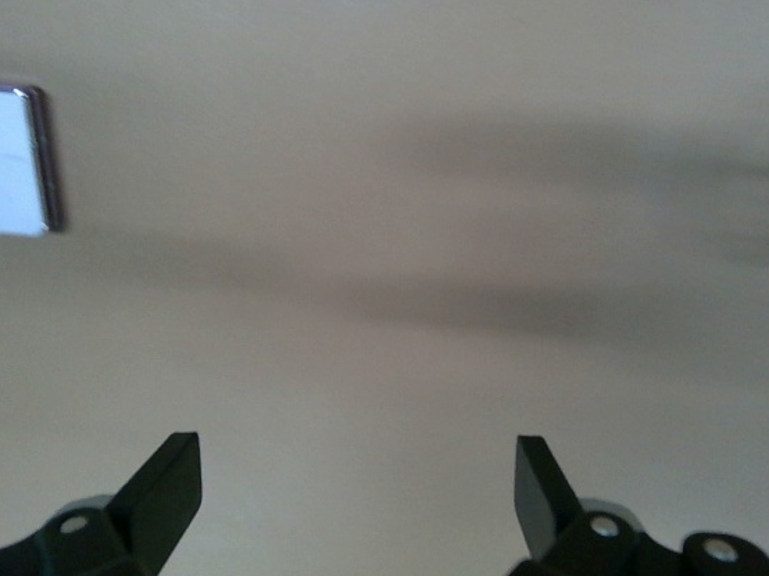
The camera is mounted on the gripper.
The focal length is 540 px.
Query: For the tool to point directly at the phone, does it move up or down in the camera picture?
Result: up
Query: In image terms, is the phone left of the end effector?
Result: yes
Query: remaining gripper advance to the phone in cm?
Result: 15.5 cm
